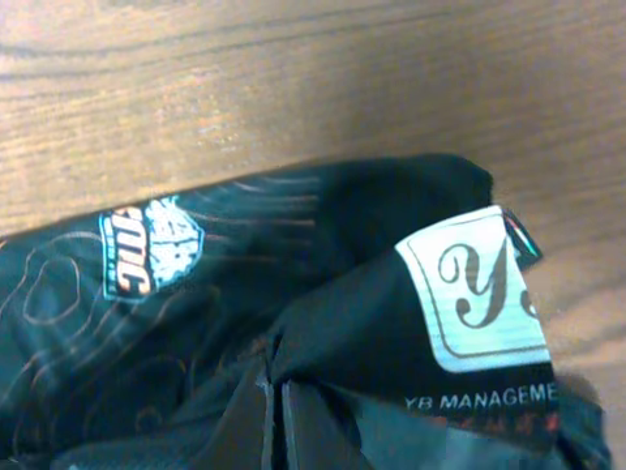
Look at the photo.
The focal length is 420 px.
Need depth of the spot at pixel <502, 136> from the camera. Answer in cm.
about 22.8 cm

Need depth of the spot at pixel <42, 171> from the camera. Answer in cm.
about 23.7 cm

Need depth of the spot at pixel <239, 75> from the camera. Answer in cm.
about 23.5 cm

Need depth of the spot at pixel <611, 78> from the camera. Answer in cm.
about 22.7 cm

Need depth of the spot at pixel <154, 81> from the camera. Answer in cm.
about 23.7 cm

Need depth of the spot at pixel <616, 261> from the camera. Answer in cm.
about 22.3 cm

